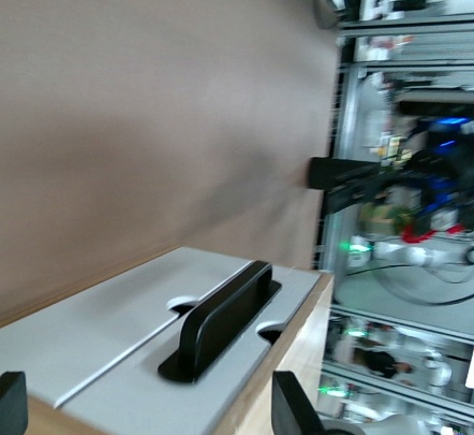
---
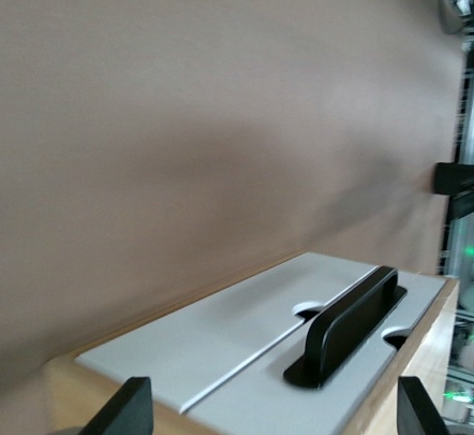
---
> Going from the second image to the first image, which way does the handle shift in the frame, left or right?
left
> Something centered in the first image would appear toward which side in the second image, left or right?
right
